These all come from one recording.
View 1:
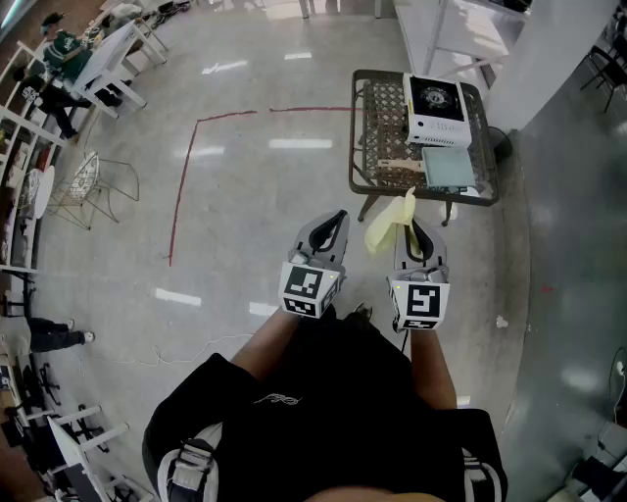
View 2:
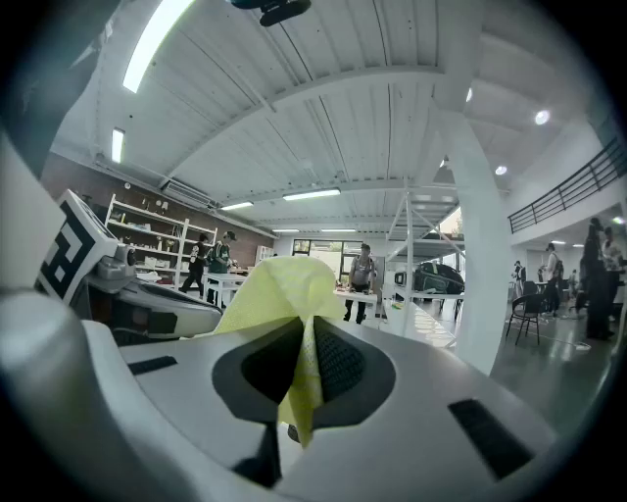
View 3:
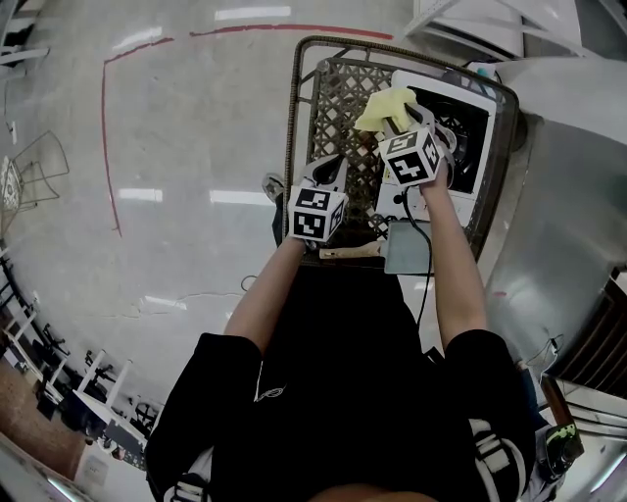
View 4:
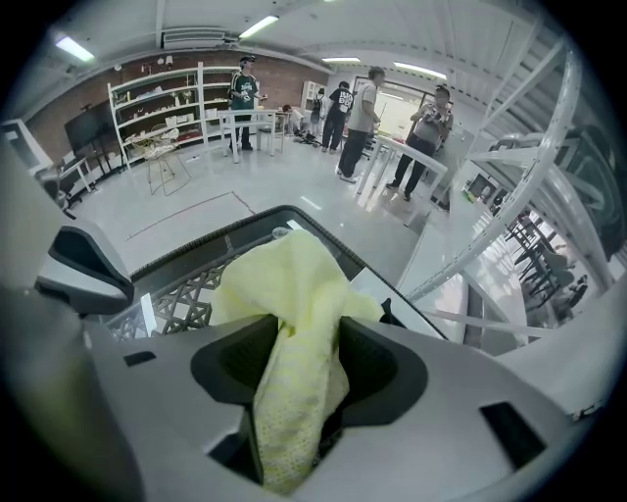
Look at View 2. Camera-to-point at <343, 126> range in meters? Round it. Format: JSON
{"estimate_m": 1.6}
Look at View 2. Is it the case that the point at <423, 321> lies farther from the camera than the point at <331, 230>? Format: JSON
{"estimate": false}
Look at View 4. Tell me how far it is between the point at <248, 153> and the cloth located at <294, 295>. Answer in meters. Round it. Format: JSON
{"estimate_m": 3.1}
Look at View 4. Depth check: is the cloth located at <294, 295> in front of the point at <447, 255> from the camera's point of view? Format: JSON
{"estimate": true}
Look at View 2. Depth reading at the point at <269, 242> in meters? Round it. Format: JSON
{"estimate_m": 5.7}
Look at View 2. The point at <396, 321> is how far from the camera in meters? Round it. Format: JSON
{"estimate_m": 1.5}
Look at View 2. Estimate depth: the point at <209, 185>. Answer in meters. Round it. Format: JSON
{"estimate_m": 3.3}
